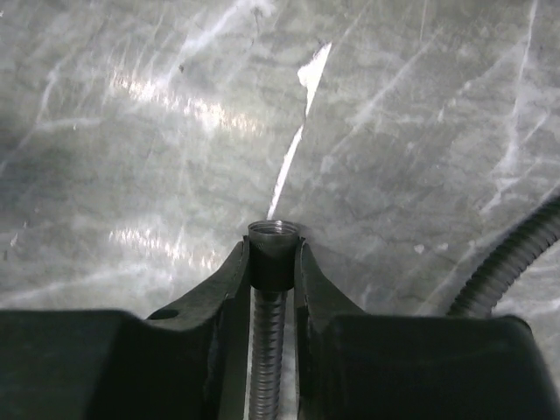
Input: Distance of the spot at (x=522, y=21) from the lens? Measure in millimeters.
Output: 143
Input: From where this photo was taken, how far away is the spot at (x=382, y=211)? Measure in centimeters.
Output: 15.4
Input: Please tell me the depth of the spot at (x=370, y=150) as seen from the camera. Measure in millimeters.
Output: 151
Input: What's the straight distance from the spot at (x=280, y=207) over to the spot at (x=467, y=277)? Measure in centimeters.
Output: 9.2
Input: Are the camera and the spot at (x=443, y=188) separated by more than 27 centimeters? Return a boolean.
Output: false
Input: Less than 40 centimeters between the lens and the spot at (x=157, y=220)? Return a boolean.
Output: true
